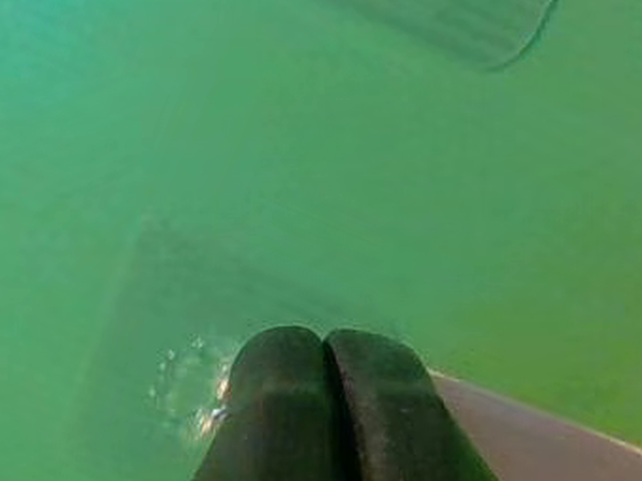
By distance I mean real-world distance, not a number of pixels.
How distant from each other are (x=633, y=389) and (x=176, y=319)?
3.67 inches

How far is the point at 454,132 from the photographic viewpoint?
0.151m

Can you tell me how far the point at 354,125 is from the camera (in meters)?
0.151

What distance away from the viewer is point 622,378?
0.502 feet

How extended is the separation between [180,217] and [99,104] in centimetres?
2.7

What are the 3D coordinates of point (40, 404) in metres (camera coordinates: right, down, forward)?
(-0.063, 0.037, 0.164)

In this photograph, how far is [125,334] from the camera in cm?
16.0

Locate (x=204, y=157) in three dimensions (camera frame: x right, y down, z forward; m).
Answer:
(-0.023, -0.016, 0.152)

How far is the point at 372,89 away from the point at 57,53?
62 mm

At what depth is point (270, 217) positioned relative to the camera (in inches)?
6.09

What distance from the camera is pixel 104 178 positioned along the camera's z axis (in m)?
0.153

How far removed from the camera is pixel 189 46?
0.148 metres

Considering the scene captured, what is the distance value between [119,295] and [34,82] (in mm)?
46

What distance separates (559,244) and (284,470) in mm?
104

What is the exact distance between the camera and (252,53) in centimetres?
14.8

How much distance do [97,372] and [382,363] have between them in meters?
0.098

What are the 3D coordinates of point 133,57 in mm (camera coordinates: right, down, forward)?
(-37, -35, 149)

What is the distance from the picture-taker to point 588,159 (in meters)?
0.151
